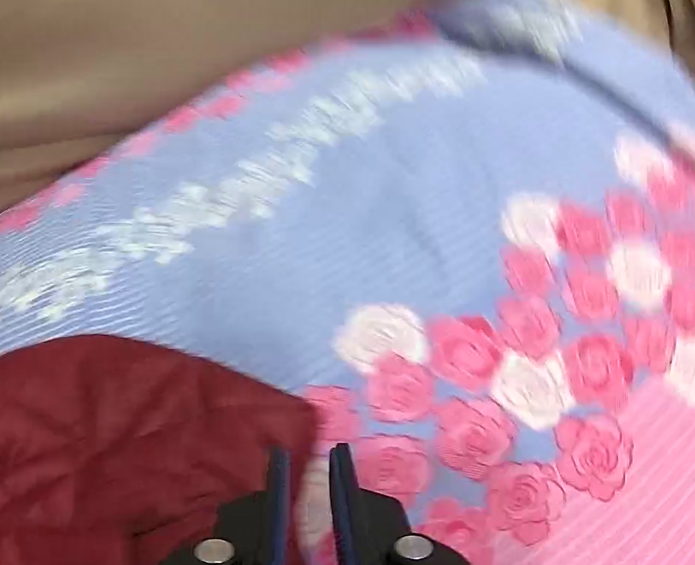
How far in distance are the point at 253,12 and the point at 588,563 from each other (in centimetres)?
40.3

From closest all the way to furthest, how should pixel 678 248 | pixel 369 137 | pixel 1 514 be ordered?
pixel 1 514
pixel 678 248
pixel 369 137

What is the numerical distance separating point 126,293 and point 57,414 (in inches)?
3.29

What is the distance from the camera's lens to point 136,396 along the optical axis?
0.181 metres

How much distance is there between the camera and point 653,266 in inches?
7.47

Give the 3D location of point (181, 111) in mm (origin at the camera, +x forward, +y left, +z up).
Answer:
(338, 130, 143)

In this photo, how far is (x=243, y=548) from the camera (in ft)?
0.238

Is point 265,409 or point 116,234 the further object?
point 116,234

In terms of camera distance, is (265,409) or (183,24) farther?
(183,24)

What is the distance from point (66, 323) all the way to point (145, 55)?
216 mm

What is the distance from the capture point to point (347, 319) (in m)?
0.204

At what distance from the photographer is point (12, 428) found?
0.173 m

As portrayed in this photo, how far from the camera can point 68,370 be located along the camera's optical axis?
0.190 metres

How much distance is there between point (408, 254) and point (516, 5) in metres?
0.218

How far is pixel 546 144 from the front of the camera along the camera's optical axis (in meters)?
0.234

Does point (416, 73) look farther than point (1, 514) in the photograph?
Yes

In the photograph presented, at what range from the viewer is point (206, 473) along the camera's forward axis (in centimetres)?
16.0

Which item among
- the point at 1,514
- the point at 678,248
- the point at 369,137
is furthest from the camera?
the point at 369,137

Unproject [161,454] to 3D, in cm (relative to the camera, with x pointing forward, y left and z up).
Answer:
(16.6, 7.6, -7.0)

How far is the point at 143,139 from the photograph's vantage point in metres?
0.330

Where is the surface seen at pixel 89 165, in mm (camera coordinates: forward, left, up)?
(326, 208, 104)

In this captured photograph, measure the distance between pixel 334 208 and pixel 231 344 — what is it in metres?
0.090

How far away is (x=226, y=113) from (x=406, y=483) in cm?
28.5
